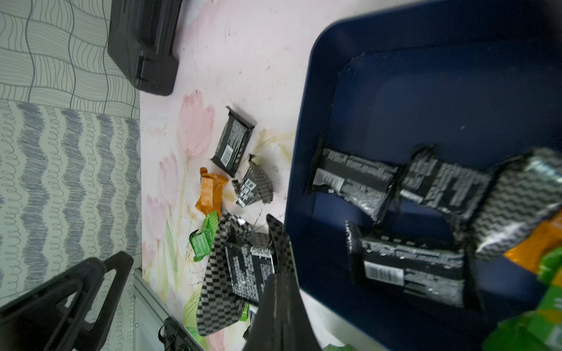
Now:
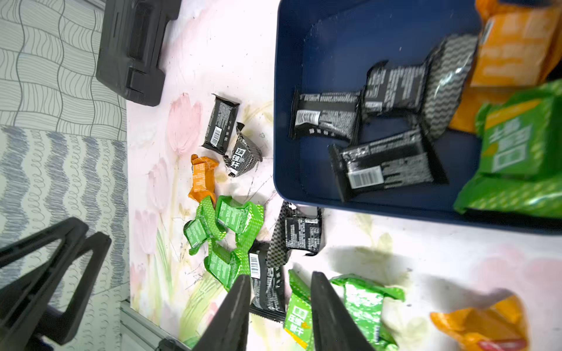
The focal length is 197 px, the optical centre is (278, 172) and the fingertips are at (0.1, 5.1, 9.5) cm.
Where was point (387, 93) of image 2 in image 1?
[431, 190]
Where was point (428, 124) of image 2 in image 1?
[475, 244]
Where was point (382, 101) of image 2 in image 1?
[423, 197]
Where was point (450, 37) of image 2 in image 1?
[541, 151]
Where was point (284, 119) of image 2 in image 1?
[302, 170]
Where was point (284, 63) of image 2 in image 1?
[311, 106]
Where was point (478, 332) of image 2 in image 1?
out of view
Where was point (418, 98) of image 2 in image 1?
[470, 210]
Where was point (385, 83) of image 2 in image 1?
[432, 177]
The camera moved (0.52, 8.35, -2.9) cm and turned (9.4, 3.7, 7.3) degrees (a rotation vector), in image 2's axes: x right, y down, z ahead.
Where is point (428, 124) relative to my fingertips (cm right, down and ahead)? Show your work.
Same point in image 1: (475, 244)
Lens distortion: small
With the camera's turn undone = (475, 244) rotated by (-9.4, -3.7, -7.3) degrees = (472, 251)
Shift in y = 251 - 124 = 127 px
Pixels from centre = 251 - 172 = 79 px
Depth = (focal length × move down - pixels from centre × move ahead) / shift = (197 × 8.35 - 79 × (-2.9)) / 127 = (1644.95 - (-229.1)) / 127 = 1874.05 / 127 = 14.8 cm
Right of the camera ≈ 11.3 cm
Down from the camera ≈ -3.4 cm
Offset = (right, down, depth) - fingertips = (11.3, -3.4, 14.8) - (0.1, 5.1, 9.5) = (11.2, -8.5, 5.3) cm
Between the fingers? no
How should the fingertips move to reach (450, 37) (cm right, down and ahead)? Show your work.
Same point in image 1: (541, 151)
Lens distortion: small
With the camera's turn undone = (541, 151) rotated by (-9.4, -3.7, -7.3) degrees = (502, 154)
Shift in y = 154 - 37 = 117 px
Pixels from centre = 154 - 172 = -18 px
Depth = (focal length × move down - pixels from centre × move ahead) / shift = (197 × 8.35 - (-18) × (-2.9)) / 117 = (1644.95 - 52.2) / 117 = 1592.75 / 117 = 13.6 cm
Right of the camera ≈ 12.0 cm
Down from the camera ≈ -8.7 cm
Offset = (right, down, depth) - fingertips = (12.0, -8.7, 13.6) - (0.1, 5.1, 9.5) = (11.9, -13.8, 4.1) cm
Between the fingers? no
